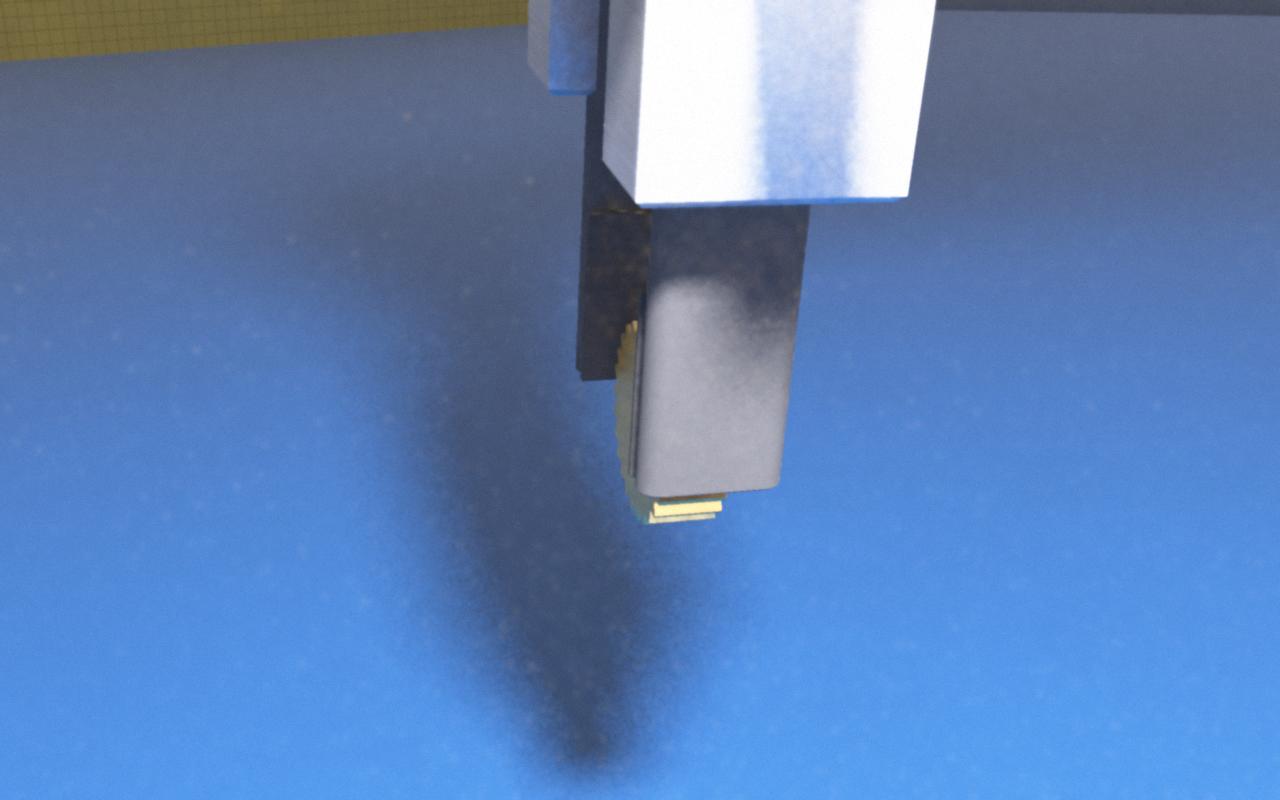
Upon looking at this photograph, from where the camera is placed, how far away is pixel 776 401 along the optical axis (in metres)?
0.182

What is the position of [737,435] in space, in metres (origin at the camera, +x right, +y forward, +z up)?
(0.013, 0.183, -0.005)

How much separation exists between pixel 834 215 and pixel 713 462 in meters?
0.810

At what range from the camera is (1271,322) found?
0.681m

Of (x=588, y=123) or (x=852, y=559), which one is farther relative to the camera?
(x=852, y=559)

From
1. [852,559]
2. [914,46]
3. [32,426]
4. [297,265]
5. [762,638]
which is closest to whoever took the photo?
[914,46]

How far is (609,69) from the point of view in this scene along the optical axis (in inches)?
6.36

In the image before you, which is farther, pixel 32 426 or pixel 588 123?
pixel 32 426

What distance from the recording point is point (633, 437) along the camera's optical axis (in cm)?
18.6

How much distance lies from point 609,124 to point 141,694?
260mm

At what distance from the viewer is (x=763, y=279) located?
0.174 m

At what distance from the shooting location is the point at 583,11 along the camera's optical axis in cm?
19.3

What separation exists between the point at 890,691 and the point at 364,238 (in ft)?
2.146

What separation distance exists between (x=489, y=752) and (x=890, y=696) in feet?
0.329

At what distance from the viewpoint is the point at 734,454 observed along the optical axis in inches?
7.24

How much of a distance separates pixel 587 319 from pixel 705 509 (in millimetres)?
34

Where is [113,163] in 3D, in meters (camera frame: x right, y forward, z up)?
(-0.484, 1.307, 0.217)

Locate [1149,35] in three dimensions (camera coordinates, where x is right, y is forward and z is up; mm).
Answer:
(925, 2582, 662)

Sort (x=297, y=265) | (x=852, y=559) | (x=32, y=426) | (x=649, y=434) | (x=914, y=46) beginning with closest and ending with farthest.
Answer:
(x=914, y=46), (x=649, y=434), (x=852, y=559), (x=32, y=426), (x=297, y=265)

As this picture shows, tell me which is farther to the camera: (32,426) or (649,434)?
(32,426)

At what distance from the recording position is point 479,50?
2.638 m

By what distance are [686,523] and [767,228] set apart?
0.298m

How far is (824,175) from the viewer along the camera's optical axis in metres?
0.158
